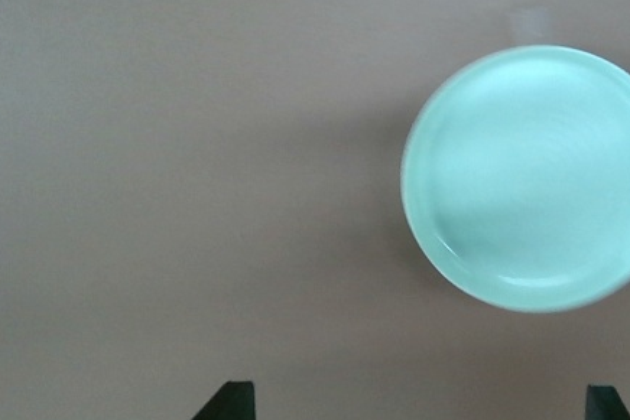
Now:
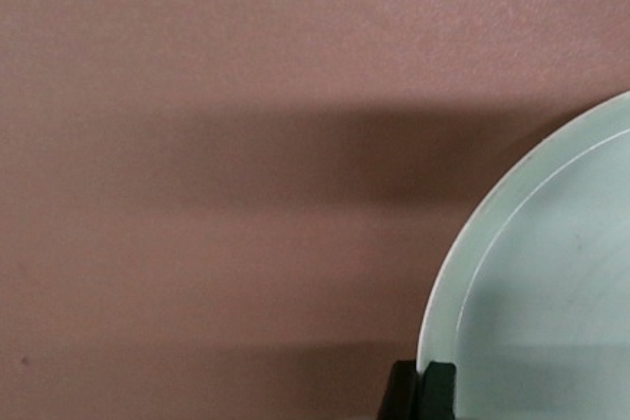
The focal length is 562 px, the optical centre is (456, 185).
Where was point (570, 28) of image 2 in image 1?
[452, 63]
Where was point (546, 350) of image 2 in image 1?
[465, 199]
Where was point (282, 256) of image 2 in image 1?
[347, 175]
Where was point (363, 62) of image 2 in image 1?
[370, 89]
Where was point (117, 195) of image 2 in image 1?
[274, 158]
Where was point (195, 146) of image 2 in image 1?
[305, 133]
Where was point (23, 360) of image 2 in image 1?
[242, 237]
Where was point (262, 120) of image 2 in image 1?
[331, 118]
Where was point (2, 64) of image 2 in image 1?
[221, 110]
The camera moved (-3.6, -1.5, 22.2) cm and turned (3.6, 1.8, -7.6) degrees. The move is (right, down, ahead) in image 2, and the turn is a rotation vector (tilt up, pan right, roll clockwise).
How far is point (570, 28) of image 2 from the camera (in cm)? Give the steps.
Same point in image 1: (452, 63)
Lens distortion: small
Corrected for the turn = (452, 63) rotated by (-3.6, -1.8, 7.6) degrees = (448, 99)
Shift in x = 448 − 570 = -122 px
Pixels from centre = 448 − 456 = -8 px
Depth = (focal length × move right − pixels from centre × move ahead) / shift = (562 × (-3.6) − (-8) × 22.2) / (-122) = (-2023.2 − (-177.6)) / (-122) = -1845.6 / (-122) = 15.1 cm
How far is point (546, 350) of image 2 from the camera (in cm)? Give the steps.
Same point in image 1: (465, 199)
Lens distortion: small
Corrected for the turn = (465, 199) rotated by (-3.6, -1.8, 7.6) degrees = (443, 234)
Shift in y = 234 − 350 = -116 px
Pixels from centre = 234 − 185 = 49 px
Depth = (focal length × move down − pixels from centre × move ahead) / shift = (562 × (-1.5) − 49 × 22.2) / (-116) = (-843 − 1087.8) / (-116) = -1930.8 / (-116) = 16.6 cm
